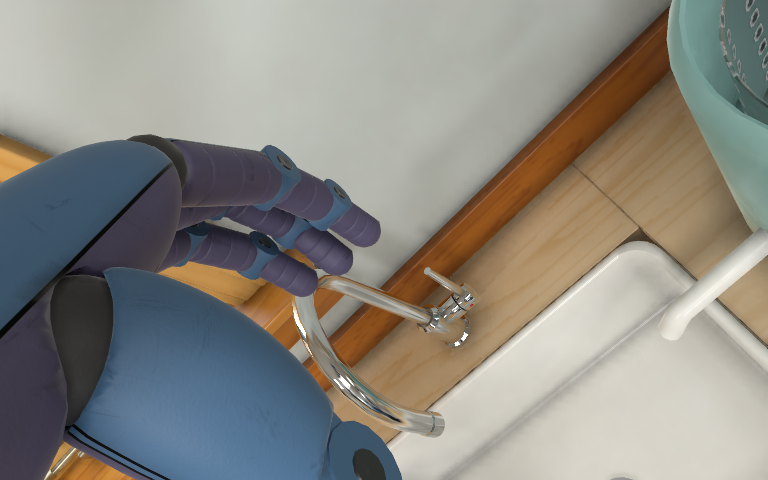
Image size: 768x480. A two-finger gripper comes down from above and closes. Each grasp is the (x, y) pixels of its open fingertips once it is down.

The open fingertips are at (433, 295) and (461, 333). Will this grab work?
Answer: Yes

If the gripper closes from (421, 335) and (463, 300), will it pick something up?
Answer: No

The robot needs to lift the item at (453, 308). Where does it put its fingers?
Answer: [[408, 307], [448, 273]]

